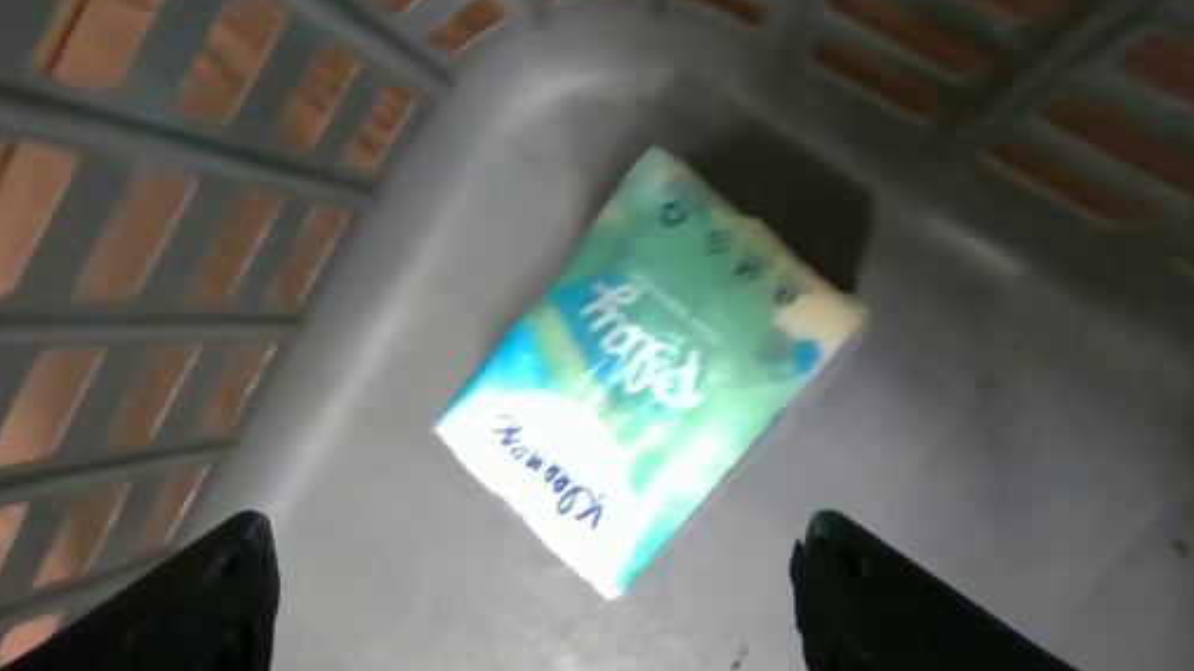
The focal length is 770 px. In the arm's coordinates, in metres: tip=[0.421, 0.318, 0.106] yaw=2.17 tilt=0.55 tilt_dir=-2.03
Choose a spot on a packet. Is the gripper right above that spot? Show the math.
Packet: at (681, 330)
Going straight down, the gripper lands at: (603, 467)
Gap right in the image ≈ 0.014 m
Gap up in the image ≈ 0.026 m
Image right, in the arm's axes = (cos(yaw), sin(yaw)) = (cos(2.17), sin(2.17)) = (-0.564, 0.826)
Image up, in the arm's axes = (-sin(yaw), cos(yaw)) = (-0.826, -0.564)
Move = gap right × image right + gap up × image up = 0.014 × (-0.564, 0.826) + 0.026 × (-0.826, -0.564) = (-0.029, -0.003) m
New position = tip + move = (0.421, 0.318) + (-0.029, -0.003) = (0.392, 0.315) m
Distance to move = √((-0.029)² + (-0.003)²) = 0.029 m
Lined up (within 0.02 m)? 0.029 ≥ 0.02, so no
